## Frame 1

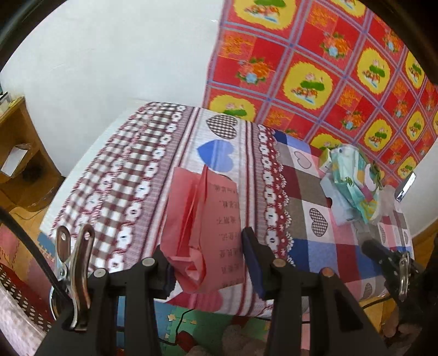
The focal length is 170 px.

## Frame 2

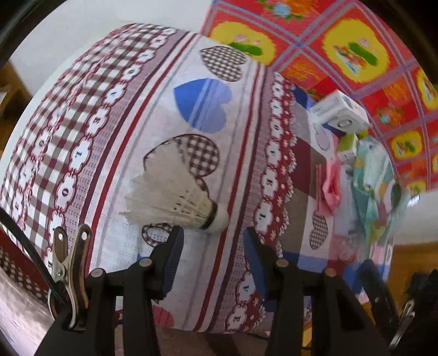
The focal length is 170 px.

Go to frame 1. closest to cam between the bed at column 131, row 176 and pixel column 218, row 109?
the bed at column 131, row 176

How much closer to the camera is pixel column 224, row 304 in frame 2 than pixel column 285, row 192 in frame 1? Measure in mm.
142 millimetres

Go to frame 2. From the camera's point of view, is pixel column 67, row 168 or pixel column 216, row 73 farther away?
pixel column 216, row 73

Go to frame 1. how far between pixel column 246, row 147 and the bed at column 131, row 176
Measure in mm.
226 millimetres

